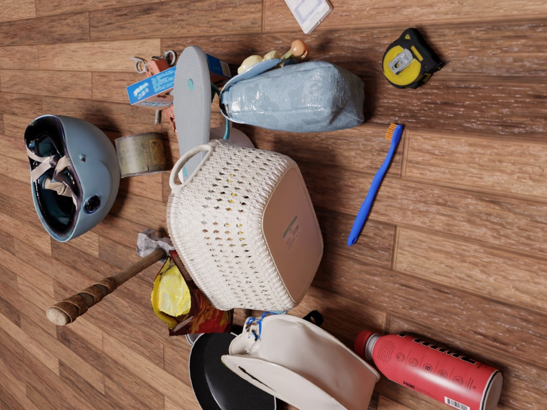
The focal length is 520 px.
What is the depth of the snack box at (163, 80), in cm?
84.5
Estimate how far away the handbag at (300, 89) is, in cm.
70.1
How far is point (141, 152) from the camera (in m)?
0.953
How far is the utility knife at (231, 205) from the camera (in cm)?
81.9
